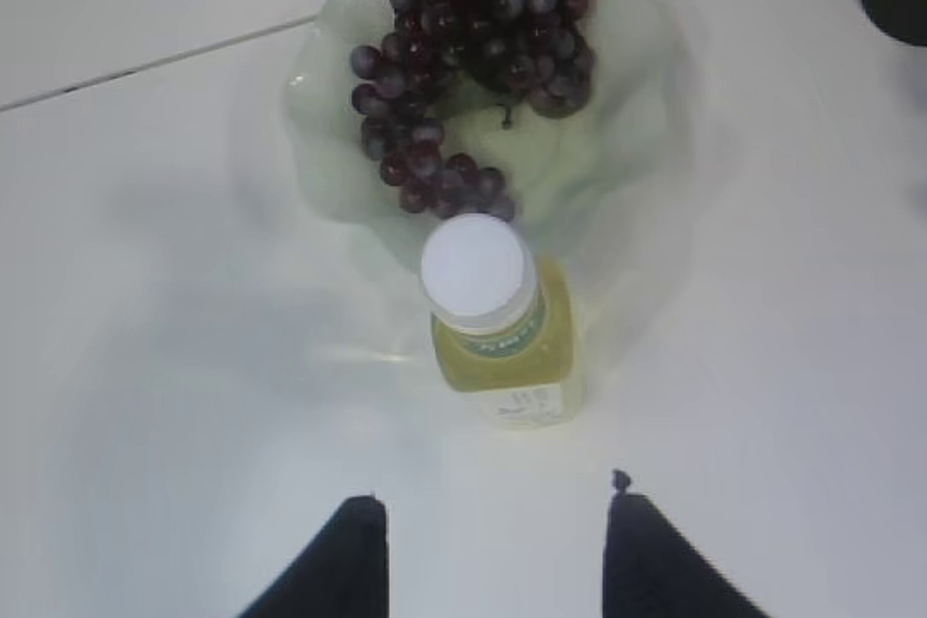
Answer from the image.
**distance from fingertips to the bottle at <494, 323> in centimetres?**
Something like 17.9 cm.

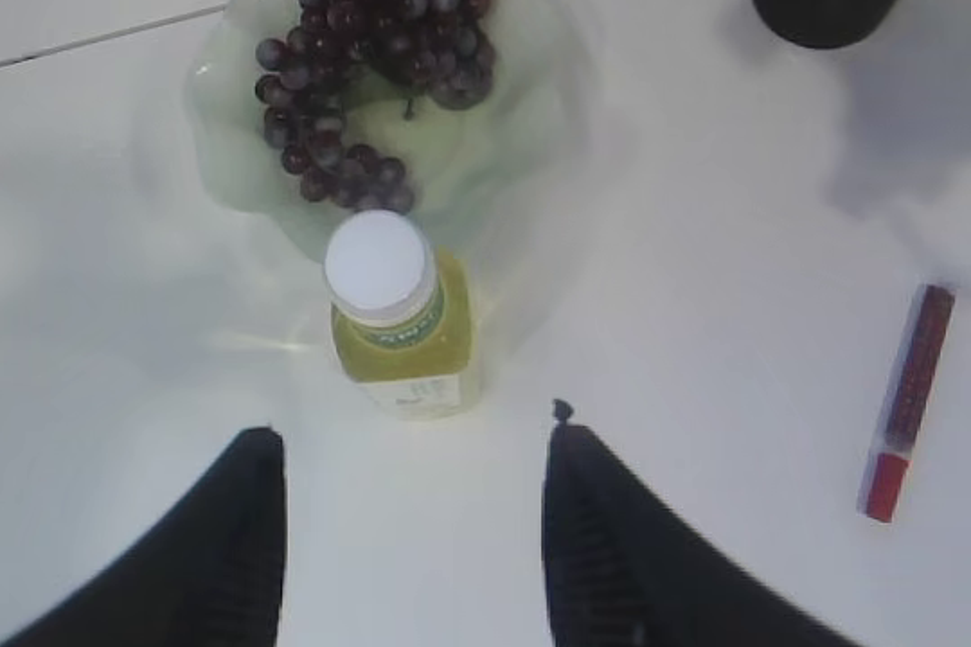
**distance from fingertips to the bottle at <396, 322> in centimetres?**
Something like 20.7 cm.

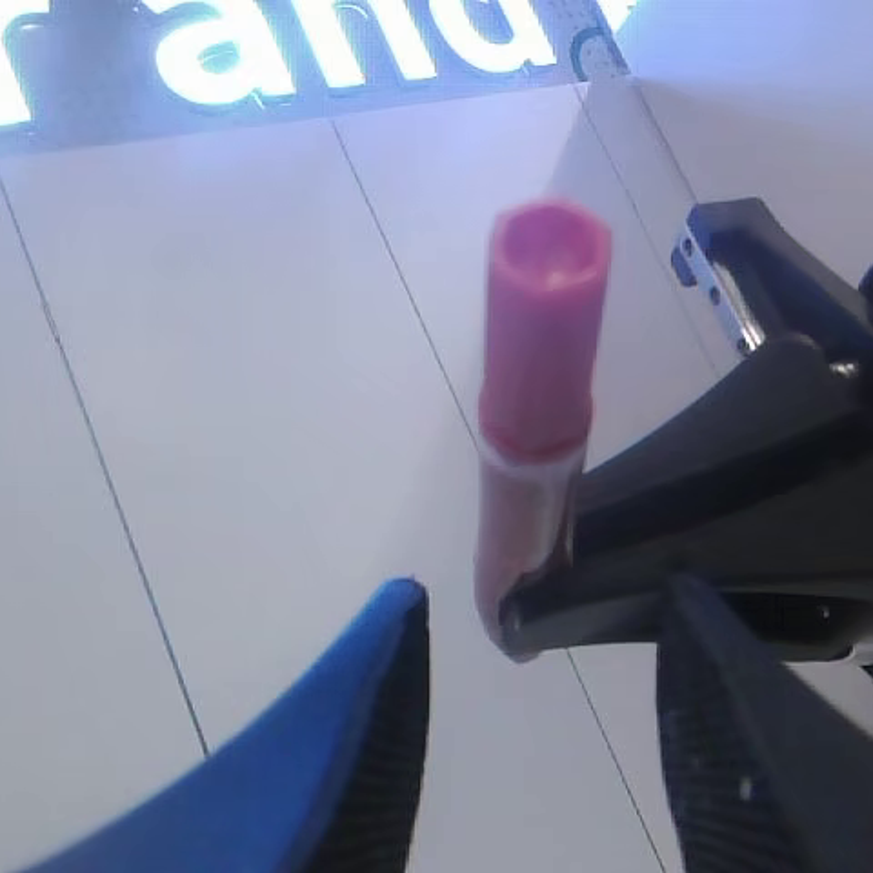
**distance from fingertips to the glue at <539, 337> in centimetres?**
Something like 5.3 cm.

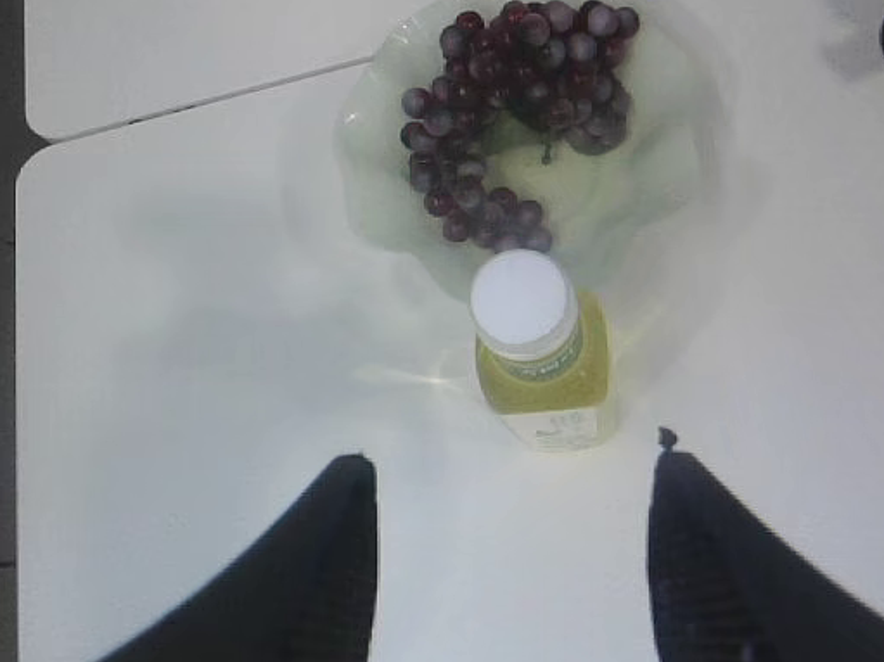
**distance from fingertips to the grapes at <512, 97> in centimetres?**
Something like 42.4 cm.

